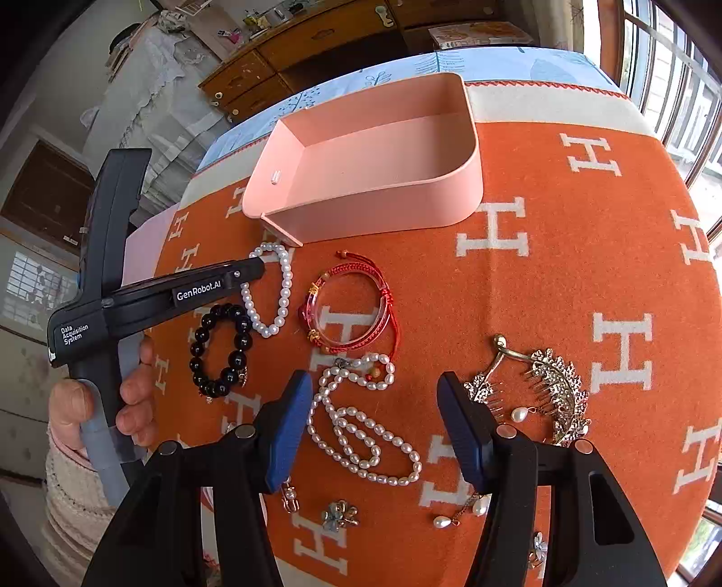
Question: Say the depth of point column 362, row 119. Use centimetres. Format: JSON
Answer: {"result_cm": 21.4}

Question: how far is it the tray located at column 375, row 154 to the brooch located at column 339, row 515
Use centimetres. Format: JSON
Answer: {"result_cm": 26.9}

Question: At what distance from the camera does the gold hair comb located at column 546, row 389 appear (centimetres)? Format: JSON
Answer: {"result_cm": 11.9}

Question: Depth comparison between the orange H-patterned cloth located at column 564, row 280 and the tray located at column 375, row 154: which is farther? Format: JSON
Answer: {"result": "tray"}

Question: Given the brooch located at column 339, row 515 and point column 329, row 147, return the one farther from the camera. Format: JSON
Answer: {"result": "point column 329, row 147"}

Question: How far does point column 592, row 275 lie from the point of view of this shot (centimetres)? Format: JSON
Answer: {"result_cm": 12.3}

Question: Any idea how far the orange H-patterned cloth located at column 564, row 280 is from the gold hair comb located at column 546, row 389 (centimetres)? Format: JSON
Answer: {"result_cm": 6.2}

